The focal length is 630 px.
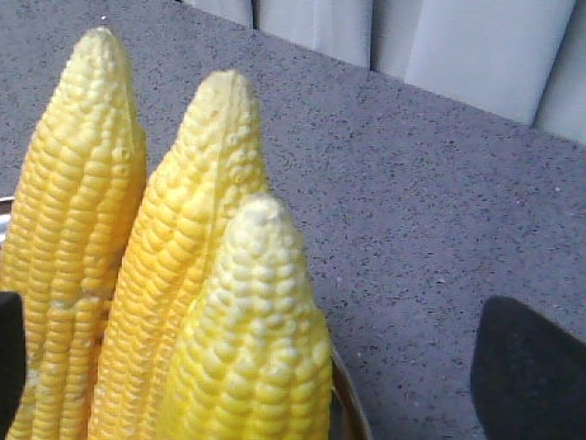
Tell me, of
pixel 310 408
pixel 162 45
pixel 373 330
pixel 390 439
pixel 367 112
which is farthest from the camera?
pixel 162 45

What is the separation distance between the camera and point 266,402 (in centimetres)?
14.5

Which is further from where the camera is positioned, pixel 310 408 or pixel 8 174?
pixel 8 174

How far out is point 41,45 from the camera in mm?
557

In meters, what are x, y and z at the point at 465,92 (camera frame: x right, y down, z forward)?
(0.132, -0.098, 0.490)

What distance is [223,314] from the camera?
14.4cm

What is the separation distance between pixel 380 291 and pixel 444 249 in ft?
0.176

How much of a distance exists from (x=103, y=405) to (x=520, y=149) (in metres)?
0.359

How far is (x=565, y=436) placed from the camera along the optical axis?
0.317 ft

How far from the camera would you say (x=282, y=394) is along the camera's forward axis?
0.144 meters

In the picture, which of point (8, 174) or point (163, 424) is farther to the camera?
point (8, 174)

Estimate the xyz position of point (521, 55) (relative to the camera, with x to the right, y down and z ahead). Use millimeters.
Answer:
(155, -112, 436)

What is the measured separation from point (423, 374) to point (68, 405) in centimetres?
19.9

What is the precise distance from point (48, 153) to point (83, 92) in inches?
0.88

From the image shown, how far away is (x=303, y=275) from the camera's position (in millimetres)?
142

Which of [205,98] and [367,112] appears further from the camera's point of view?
[367,112]

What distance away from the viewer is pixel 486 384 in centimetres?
12.1

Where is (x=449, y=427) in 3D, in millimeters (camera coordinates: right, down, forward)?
(79, 106, 337)

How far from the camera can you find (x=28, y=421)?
227mm

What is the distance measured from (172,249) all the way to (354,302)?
219 millimetres

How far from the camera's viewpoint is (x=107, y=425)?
0.213m

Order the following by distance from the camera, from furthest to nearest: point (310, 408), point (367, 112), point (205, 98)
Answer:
1. point (367, 112)
2. point (205, 98)
3. point (310, 408)

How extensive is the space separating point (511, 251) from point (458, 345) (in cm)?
8.0
